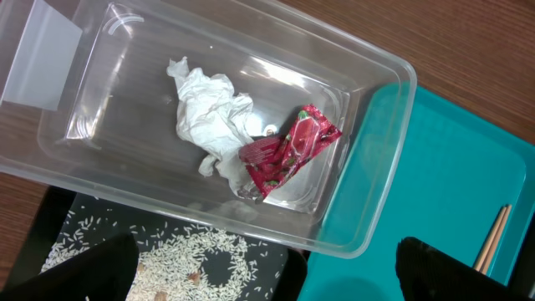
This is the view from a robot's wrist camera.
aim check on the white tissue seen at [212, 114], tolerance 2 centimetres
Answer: no
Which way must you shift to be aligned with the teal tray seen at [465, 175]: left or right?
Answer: right
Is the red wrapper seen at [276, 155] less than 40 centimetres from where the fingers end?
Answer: yes
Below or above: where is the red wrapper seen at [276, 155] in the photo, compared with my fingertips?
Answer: above
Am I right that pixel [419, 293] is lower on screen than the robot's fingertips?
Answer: yes
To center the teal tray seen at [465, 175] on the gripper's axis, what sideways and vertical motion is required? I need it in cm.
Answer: right: 28.1 centimetres and down: 12.8 centimetres
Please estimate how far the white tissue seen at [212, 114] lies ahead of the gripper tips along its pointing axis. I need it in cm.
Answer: 17.9 centimetres
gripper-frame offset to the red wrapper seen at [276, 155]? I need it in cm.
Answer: right: 0.8 centimetres, down: 5.9 centimetres and forward: 18.6 centimetres
